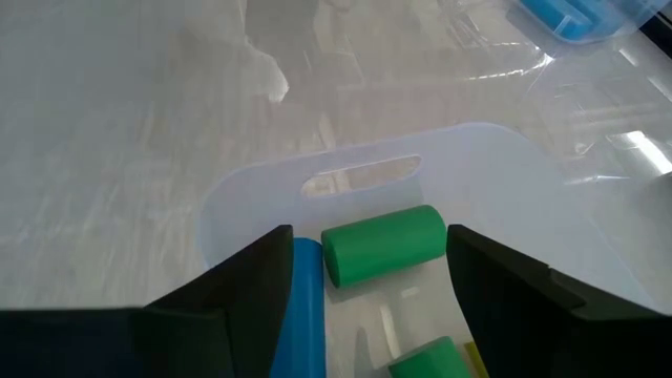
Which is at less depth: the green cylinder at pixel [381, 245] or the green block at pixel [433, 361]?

For the green cylinder at pixel [381, 245] versus the green block at pixel [433, 361], closer to the camera is the green block.

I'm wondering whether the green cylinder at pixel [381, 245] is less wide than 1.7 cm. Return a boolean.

False

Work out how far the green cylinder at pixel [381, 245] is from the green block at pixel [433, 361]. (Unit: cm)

The vector from the green cylinder at pixel [381, 245] to the green block at pixel [433, 361] has a length of 5.5 cm.

